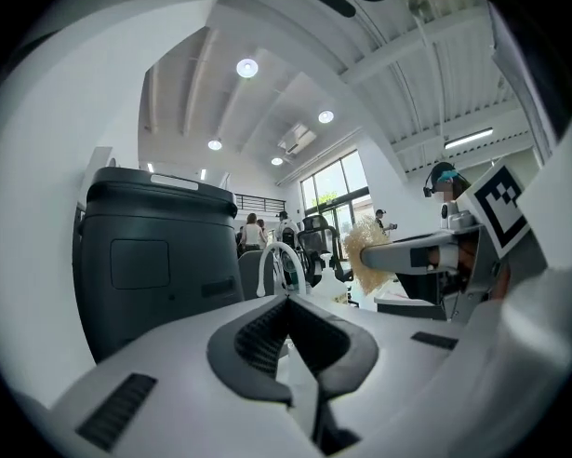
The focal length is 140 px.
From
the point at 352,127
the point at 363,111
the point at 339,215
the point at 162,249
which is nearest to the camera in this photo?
the point at 162,249

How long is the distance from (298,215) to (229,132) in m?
4.782

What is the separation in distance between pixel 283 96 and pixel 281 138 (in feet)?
6.147

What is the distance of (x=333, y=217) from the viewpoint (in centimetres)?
585.5

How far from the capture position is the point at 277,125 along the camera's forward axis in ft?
14.536

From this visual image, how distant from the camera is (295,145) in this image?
495.3 cm

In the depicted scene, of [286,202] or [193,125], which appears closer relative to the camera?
[193,125]

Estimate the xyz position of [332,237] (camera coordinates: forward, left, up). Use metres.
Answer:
(1.477, -0.504, -0.097)

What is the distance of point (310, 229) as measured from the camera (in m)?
1.603

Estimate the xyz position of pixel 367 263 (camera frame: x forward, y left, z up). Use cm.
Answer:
(14.8, -9.5, -4.1)

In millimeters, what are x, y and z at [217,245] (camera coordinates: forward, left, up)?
(434, 227, -55)

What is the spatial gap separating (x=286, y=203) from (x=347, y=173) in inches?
138.77

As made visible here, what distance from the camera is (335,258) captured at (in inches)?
58.34

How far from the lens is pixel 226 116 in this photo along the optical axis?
3.708 metres

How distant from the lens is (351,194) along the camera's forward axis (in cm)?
514.9

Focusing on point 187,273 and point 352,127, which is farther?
point 352,127

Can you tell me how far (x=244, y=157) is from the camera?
5923 mm

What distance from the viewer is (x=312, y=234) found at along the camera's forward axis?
1612mm

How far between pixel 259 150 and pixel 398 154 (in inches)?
205.92

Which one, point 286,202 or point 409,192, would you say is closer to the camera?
point 409,192

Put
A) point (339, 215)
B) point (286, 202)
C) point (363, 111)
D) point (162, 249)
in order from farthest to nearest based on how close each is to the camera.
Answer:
point (286, 202) → point (339, 215) → point (363, 111) → point (162, 249)

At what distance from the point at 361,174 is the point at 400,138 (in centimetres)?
281.3

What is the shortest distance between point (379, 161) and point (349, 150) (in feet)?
4.489
